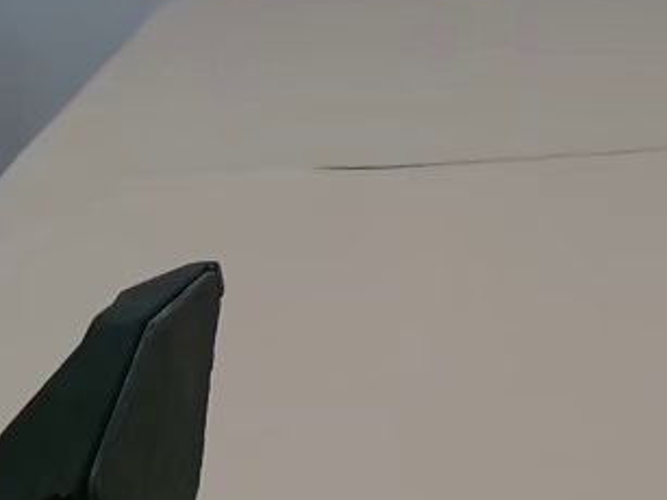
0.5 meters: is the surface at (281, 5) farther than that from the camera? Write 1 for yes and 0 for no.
1
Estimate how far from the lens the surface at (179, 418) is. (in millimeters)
approx. 107 millimeters
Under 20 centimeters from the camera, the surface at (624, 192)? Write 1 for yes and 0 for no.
0
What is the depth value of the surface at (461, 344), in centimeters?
approx. 30.9 centimeters
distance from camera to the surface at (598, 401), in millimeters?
approx. 274 millimeters
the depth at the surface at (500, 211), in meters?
approx. 0.396 meters
